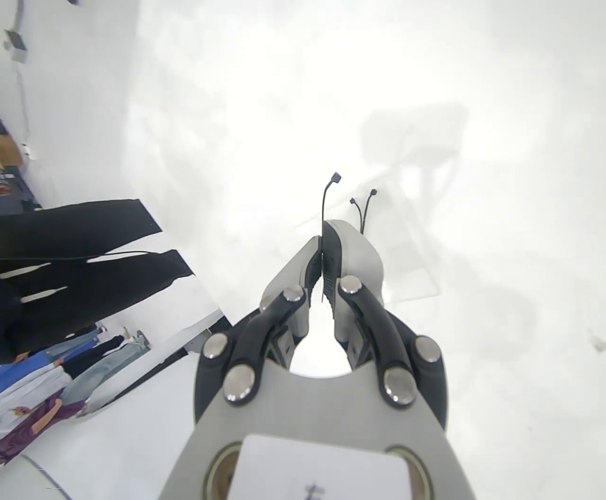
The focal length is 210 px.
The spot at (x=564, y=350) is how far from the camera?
It's roughly 16 cm from the lens.
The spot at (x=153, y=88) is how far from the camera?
It's roughly 26 cm from the lens.
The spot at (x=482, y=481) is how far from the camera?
It's roughly 23 cm from the lens.
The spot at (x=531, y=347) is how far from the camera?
It's roughly 17 cm from the lens.
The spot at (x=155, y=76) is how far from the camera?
It's roughly 26 cm from the lens.
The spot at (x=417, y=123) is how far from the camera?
It's roughly 15 cm from the lens.
